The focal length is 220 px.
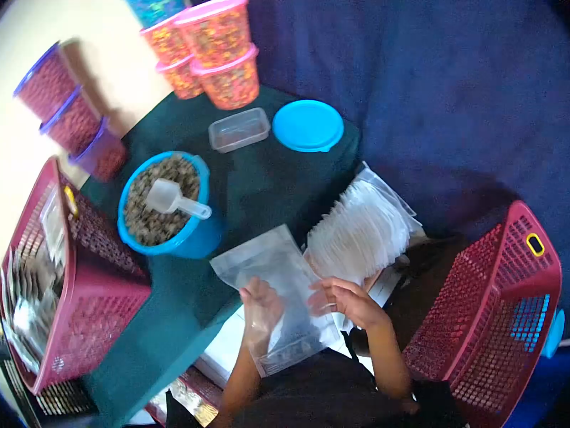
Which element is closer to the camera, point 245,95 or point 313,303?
point 313,303

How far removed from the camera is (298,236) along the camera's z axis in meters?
0.605

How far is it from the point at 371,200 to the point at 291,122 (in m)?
0.321

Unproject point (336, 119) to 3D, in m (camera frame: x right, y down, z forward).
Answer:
(0.153, -0.279, 0.594)

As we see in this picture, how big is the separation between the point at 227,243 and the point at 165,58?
0.668 meters

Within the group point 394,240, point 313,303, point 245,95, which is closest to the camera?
point 313,303

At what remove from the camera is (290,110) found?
1.999ft

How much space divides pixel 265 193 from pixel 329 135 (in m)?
0.246

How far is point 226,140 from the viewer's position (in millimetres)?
610

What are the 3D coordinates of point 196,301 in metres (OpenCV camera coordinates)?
(-0.207, 0.207, 0.457)

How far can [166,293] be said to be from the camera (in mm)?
469

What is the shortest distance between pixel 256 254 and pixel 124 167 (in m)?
0.592

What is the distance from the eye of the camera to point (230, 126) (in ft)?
2.035

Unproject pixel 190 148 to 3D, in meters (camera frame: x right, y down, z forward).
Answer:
(-0.303, -0.211, 0.635)

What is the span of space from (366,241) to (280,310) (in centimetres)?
35.1

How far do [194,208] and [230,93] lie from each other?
1.466ft

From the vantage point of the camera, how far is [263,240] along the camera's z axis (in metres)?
0.355

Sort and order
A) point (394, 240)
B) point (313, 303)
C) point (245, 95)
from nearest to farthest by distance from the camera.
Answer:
1. point (313, 303)
2. point (394, 240)
3. point (245, 95)

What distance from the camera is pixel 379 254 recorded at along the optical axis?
1.789 feet

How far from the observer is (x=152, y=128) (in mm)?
699

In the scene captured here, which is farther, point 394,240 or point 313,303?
point 394,240

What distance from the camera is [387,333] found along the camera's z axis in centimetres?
27.5
